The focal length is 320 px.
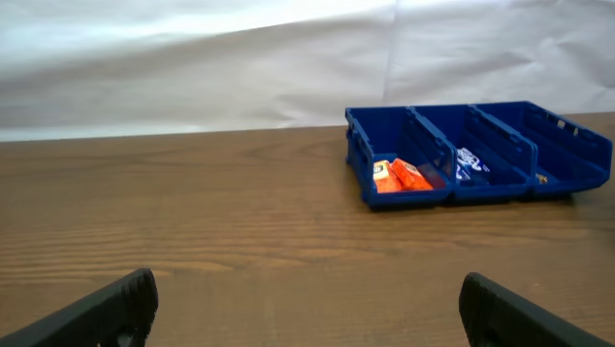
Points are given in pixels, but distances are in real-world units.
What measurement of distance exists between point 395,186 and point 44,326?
364 millimetres

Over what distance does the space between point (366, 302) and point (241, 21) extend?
0.450 meters

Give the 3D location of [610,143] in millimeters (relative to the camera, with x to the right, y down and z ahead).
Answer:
(349, -35, 366)

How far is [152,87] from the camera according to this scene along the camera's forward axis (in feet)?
1.791

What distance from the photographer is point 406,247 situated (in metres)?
0.344

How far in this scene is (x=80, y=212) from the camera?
0.393 meters

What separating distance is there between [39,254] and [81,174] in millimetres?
175

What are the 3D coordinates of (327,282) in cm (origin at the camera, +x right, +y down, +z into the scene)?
(1.9, 10.5, 30.4)

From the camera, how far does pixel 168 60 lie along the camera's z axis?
1.722 feet

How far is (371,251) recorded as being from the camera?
340 millimetres

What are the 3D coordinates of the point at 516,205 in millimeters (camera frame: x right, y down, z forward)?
(269, 41, 407)

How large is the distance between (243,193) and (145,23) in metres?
0.323

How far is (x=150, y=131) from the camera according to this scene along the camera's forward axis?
1.926 ft

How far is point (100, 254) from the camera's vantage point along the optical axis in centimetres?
33.3

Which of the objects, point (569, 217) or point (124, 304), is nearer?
point (124, 304)

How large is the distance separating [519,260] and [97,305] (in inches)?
14.75

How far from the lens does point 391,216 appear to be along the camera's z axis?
390 millimetres

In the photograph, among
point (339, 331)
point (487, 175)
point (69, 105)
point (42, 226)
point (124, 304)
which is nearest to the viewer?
point (124, 304)

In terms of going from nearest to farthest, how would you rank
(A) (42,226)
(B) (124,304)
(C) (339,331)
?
(B) (124,304) < (C) (339,331) < (A) (42,226)

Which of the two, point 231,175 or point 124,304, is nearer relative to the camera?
point 124,304

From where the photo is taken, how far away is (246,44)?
52.0cm

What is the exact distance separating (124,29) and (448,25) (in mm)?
532
